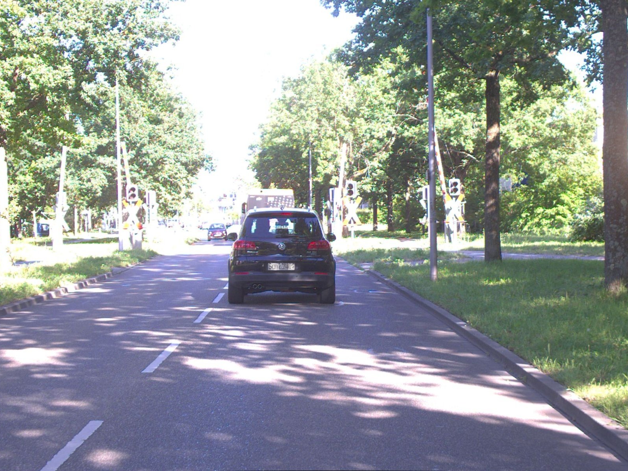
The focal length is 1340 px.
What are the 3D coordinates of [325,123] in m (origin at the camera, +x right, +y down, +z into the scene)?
(0.60, -5.93, 71.86)

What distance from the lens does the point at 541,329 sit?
15705mm

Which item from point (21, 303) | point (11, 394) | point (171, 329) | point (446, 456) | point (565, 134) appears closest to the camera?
point (446, 456)

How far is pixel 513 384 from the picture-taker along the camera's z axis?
1232 cm

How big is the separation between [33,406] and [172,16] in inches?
1049

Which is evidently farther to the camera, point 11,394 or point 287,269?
point 287,269

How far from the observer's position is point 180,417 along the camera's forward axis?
1022 cm

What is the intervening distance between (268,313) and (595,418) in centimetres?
1153

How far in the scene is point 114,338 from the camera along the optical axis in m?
17.2

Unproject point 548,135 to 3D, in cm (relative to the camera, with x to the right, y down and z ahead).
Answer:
(1251, -531, 7159)

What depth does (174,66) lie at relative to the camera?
38.7 metres

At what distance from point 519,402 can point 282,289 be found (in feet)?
37.2

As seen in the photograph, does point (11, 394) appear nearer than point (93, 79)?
Yes

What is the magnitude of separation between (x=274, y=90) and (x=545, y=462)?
70.0 m

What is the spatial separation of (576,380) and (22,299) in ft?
49.7

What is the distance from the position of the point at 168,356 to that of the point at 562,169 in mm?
64041

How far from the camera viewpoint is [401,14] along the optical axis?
2887cm

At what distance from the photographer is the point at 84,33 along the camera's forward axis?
113ft

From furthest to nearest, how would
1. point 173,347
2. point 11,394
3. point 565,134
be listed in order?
1. point 565,134
2. point 173,347
3. point 11,394

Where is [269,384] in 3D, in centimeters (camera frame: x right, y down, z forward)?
(-40, 134, 1211)

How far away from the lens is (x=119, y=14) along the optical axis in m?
35.4

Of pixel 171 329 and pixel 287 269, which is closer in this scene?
pixel 171 329

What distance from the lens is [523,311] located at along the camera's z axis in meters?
18.3
